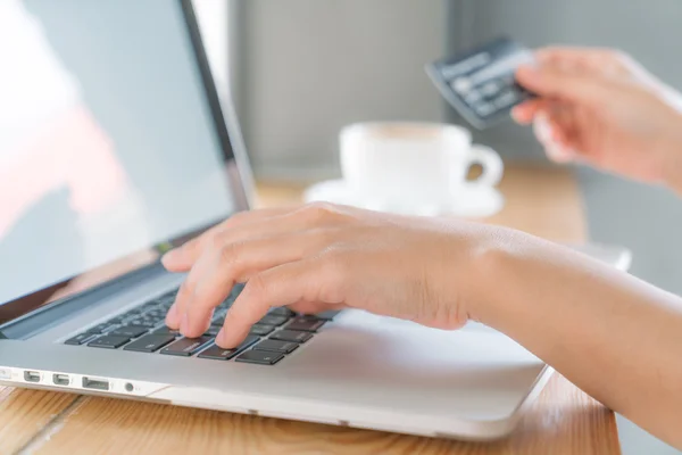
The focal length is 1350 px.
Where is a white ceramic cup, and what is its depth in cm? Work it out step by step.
Position in the image: (414, 164)
Endpoints: (341, 162), (502, 168)
Apparent span = sqrt((502 - 341)**2 + (168 - 162)**2) = 161 px
True span ~ 11.8 cm
Depth = focal length * true span / apparent span = 1350 * 11.8 / 161 = 98.9 cm
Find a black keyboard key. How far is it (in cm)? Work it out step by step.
Position in the image: (226, 353)
Endpoints: (199, 356), (259, 338)
Apparent span = sqrt((259 - 199)**2 + (356 - 338)**2) = 63 px
True span ~ 2.9 cm
Depth = focal length * true span / apparent span = 1350 * 2.9 / 63 = 62.1 cm
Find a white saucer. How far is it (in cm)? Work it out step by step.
Position in the image: (456, 205)
Endpoints: (304, 193), (504, 205)
Apparent span = sqrt((504 - 304)**2 + (205 - 193)**2) = 200 px
True span ~ 14.9 cm
Depth = focal length * true span / apparent span = 1350 * 14.9 / 200 = 100.6 cm
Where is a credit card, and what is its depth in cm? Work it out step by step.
Position in the image: (483, 81)
Endpoints: (442, 93), (532, 63)
Apparent span = sqrt((532 - 442)**2 + (93 - 63)**2) = 95 px
True span ~ 7.2 cm
Depth = focal length * true span / apparent span = 1350 * 7.2 / 95 = 102.3 cm
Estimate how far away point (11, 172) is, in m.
0.68
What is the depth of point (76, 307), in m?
0.69
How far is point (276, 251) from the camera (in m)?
0.64
